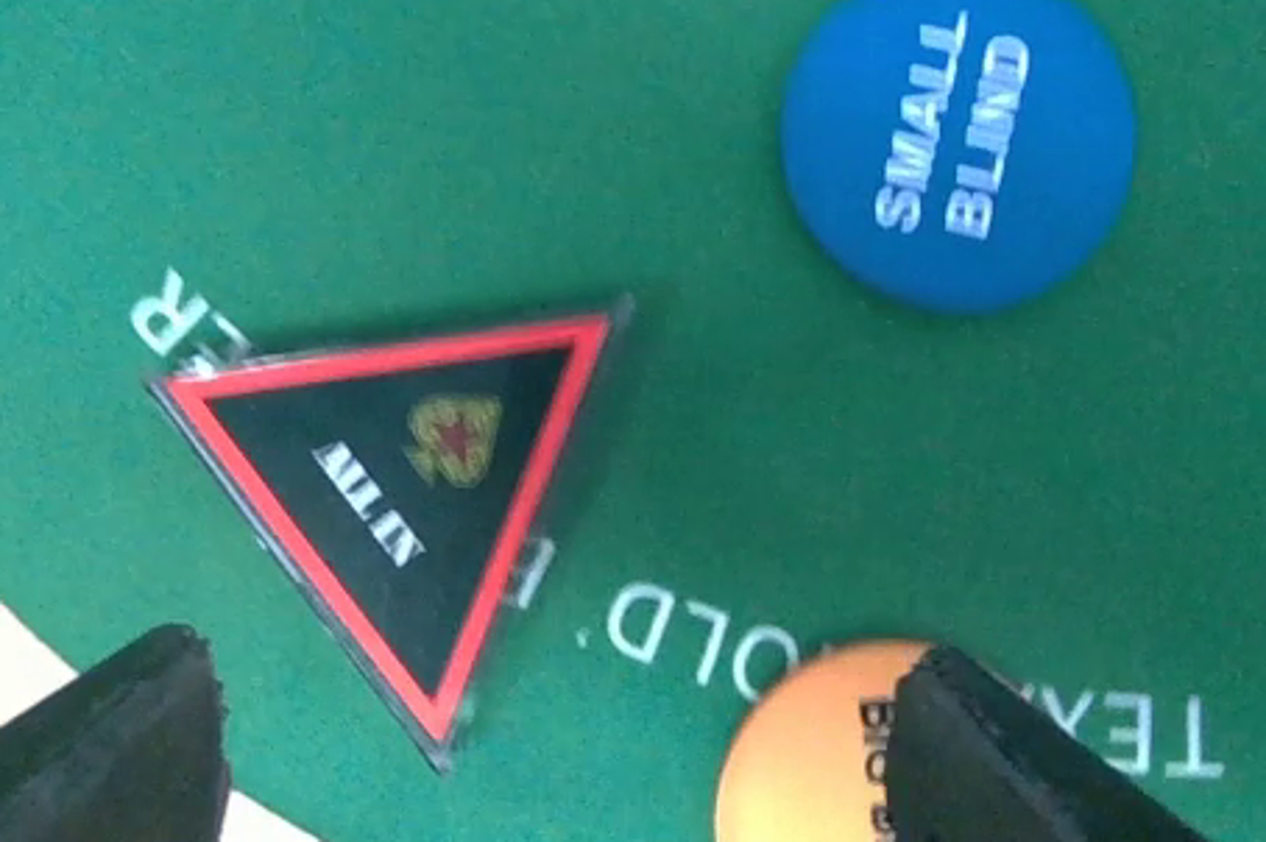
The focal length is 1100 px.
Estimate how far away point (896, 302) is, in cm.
15.5
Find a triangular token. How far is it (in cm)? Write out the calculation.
Pixel: (389, 467)
Opposite edges: (158, 392), (526, 537)
Size in the image = √((526 - 158)² + (537 - 392)²) = 396 px
Actual size ≈ 5.5 cm
Distance = focal length × actual size / size in the image = 1100 × 5.5 / 396 = 15.3 cm
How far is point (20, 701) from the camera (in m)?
0.160
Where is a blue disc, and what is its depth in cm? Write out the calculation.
Pixel: (957, 121)
Opposite edges: (782, 135), (1133, 135)
Size in the image = 1133 - 782 = 351 px
Actual size ≈ 4.8 cm
Distance = focal length × actual size / size in the image = 1100 × 4.8 / 351 = 15.0 cm
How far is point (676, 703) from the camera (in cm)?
15.3
